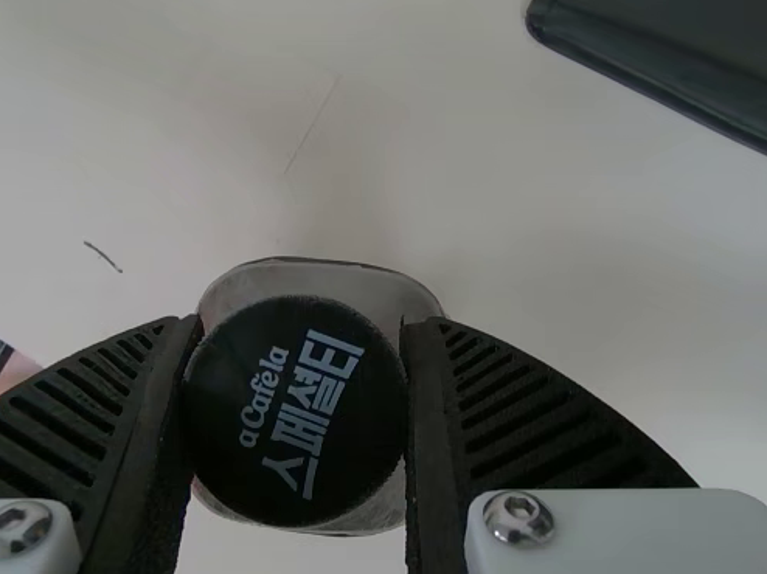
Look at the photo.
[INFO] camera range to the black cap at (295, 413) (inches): 3.7
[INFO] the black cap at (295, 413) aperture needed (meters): 0.035
